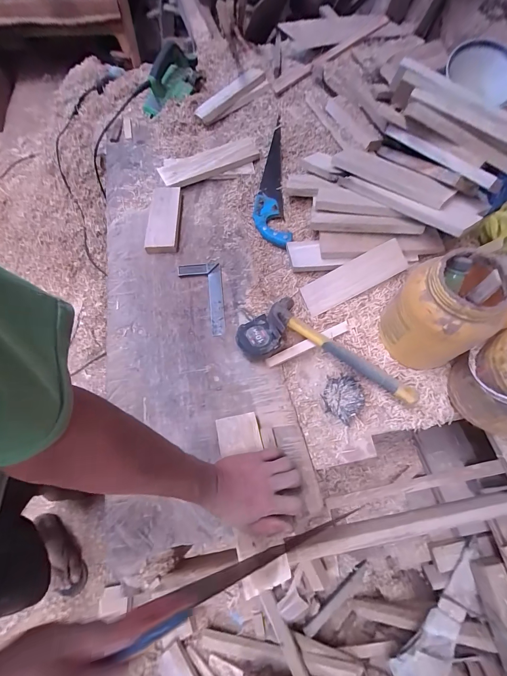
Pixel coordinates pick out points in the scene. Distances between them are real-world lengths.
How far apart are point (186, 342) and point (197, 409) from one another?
145 mm

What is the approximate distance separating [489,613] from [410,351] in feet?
2.12

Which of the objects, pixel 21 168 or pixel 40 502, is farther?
pixel 21 168

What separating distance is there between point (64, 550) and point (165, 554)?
2.631 feet

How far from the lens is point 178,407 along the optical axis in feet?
1.81

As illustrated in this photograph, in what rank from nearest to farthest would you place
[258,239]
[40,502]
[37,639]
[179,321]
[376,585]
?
[37,639] → [179,321] → [258,239] → [376,585] → [40,502]

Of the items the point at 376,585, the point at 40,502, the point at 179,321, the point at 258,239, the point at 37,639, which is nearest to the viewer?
the point at 37,639

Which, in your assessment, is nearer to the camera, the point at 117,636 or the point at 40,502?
the point at 117,636

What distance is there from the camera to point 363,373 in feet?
1.87

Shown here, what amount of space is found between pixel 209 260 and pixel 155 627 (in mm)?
631

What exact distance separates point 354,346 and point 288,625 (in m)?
0.87

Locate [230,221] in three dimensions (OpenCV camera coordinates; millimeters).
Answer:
(-59, -305, 759)

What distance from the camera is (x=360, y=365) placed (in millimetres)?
563

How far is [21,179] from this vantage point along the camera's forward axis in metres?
1.62

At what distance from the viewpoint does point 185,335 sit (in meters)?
0.62

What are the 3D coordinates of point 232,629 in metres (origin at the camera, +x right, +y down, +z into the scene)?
(-0.063, 0.878, 0.874)

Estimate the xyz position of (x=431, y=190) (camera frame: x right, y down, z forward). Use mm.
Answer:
(375, -311, 610)

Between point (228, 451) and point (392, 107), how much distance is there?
0.89 meters

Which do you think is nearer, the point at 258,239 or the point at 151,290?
the point at 151,290

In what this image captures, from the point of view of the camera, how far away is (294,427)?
1.793ft

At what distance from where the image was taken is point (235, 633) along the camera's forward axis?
0.87 m

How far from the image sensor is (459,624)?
0.70 meters

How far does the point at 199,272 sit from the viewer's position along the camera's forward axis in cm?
68.4
